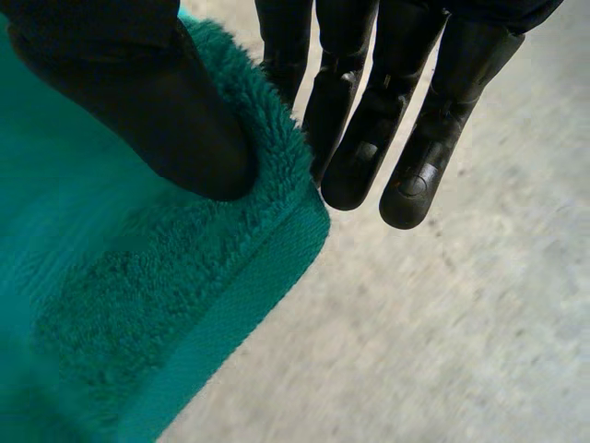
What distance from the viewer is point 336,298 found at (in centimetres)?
59.1

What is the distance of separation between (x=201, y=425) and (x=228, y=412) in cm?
4.0

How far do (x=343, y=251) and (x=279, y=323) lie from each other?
157 millimetres

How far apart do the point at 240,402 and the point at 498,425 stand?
0.405 meters

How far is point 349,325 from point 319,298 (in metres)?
0.065

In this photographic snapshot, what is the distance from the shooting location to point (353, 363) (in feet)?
1.879

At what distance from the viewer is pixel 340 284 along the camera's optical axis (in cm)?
59.7

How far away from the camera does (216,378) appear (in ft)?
1.765

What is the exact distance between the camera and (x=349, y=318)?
58.7 centimetres

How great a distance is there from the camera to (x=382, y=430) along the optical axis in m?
0.554

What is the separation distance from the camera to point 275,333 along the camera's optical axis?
0.566 m

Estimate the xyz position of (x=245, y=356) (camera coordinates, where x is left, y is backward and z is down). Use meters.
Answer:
(0.070, -0.551, 0.210)

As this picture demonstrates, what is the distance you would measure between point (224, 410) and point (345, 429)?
0.185 m

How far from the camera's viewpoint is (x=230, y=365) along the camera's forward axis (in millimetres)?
545

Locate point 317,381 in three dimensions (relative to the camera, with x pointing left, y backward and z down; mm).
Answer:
(-40, -558, 251)

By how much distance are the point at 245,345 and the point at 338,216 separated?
25.8 cm

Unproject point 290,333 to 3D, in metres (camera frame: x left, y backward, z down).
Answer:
(0.001, -0.570, 0.181)

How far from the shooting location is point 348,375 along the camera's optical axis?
56.7cm
